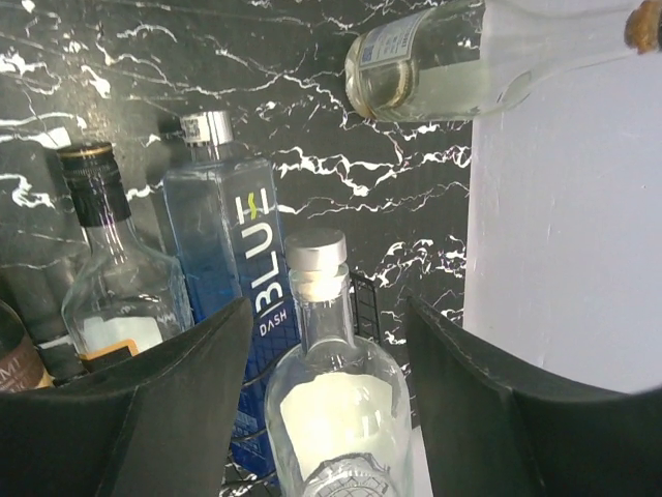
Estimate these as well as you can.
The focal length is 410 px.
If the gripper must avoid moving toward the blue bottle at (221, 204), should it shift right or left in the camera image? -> right
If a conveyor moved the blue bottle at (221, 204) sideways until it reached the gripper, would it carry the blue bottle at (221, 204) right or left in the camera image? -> right
